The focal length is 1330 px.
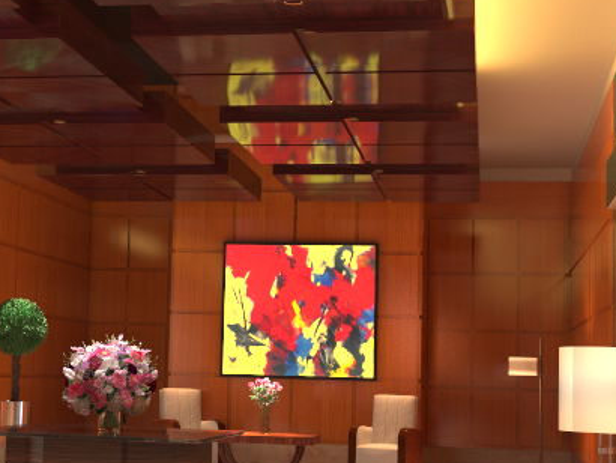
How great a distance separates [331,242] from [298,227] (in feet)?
1.59

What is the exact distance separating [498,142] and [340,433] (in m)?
4.18

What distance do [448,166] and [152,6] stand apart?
6.03 m

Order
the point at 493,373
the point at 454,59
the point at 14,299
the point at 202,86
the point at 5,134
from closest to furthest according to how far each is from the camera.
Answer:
the point at 454,59 < the point at 202,86 < the point at 5,134 < the point at 14,299 < the point at 493,373

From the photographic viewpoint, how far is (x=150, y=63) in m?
13.0

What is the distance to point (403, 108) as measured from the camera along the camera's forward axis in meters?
11.1

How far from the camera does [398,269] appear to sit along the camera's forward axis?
1689 cm

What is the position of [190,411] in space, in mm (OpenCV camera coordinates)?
(-1470, 2235, 16504)

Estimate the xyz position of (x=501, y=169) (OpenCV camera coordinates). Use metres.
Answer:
(2.73, -0.88, 19.11)

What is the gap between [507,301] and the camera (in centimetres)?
1885

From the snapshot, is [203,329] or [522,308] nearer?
[203,329]

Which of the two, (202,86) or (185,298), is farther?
(185,298)

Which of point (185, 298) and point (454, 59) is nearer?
point (454, 59)

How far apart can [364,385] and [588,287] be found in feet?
10.8

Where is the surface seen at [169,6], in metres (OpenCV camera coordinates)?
(-0.85, -1.38, 8.12)

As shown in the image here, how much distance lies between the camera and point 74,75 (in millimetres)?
9682

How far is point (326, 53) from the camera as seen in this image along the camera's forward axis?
29.0 ft

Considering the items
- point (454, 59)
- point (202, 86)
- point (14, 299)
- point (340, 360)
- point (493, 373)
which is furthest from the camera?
point (493, 373)

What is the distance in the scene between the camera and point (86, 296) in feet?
64.0

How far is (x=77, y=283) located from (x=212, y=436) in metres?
10.8

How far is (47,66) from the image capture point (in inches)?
368

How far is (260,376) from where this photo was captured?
16.9 metres

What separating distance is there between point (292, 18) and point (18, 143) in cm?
497
